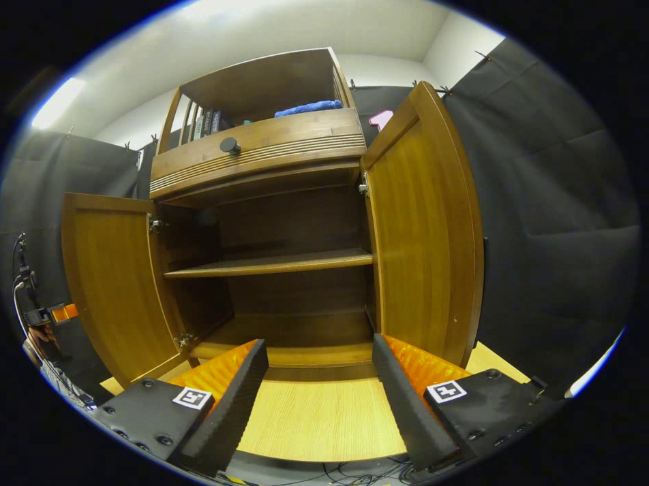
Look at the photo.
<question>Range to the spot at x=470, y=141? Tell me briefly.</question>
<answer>About 79.6 cm from the camera.</answer>
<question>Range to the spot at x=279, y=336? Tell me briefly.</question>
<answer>About 65.2 cm from the camera.</answer>
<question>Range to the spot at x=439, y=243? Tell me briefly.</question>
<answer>About 18.9 cm from the camera.</answer>
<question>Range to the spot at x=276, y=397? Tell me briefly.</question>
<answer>About 41.7 cm from the camera.</answer>
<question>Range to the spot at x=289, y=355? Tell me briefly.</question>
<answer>About 52.8 cm from the camera.</answer>
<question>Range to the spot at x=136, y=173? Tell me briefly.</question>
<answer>About 90.3 cm from the camera.</answer>
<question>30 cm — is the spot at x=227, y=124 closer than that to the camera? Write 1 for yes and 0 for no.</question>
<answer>0</answer>
